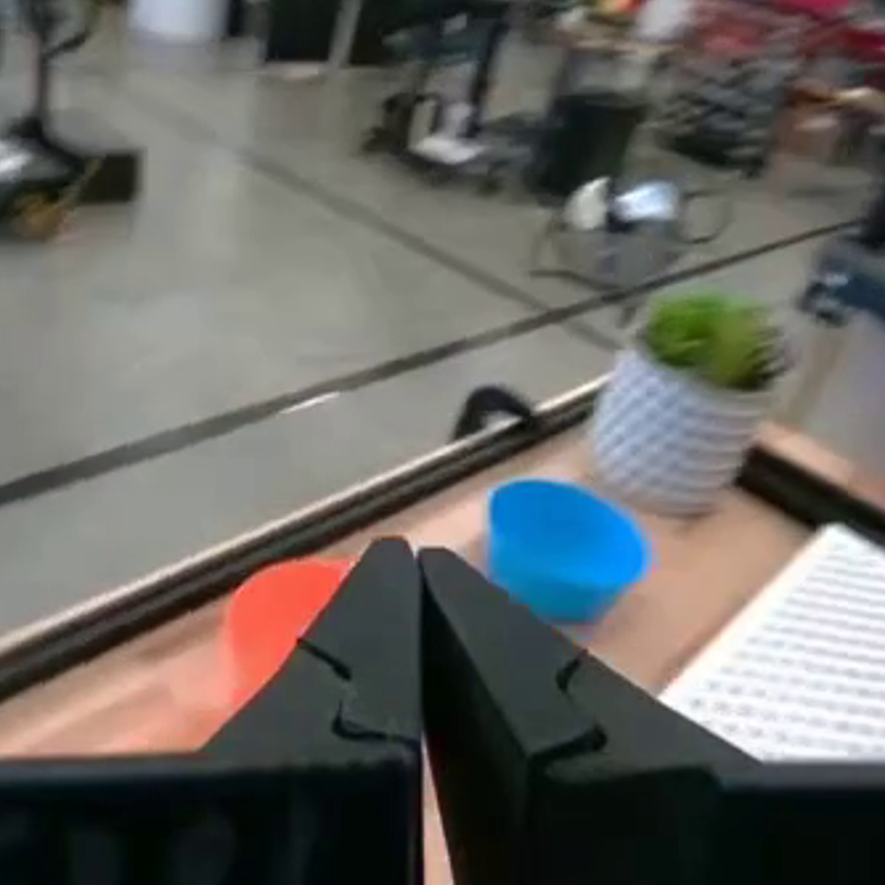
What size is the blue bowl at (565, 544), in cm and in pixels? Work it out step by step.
True size ≈ 10.3 cm
Edges: (488, 551), (647, 551)
Size in pixels = 647 − 488 = 159 px
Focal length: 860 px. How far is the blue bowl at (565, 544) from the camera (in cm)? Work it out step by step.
Distance from the camera = focal length × true size / size in pixels = 860 × 10.3 / 159 = 55.7 cm
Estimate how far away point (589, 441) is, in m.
0.703
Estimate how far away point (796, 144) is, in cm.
414.9
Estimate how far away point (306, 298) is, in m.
2.821
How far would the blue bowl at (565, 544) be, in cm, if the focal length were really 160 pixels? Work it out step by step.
Distance from the camera = focal length × true size / size in pixels = 160 × 10.3 / 159 = 10.4 cm
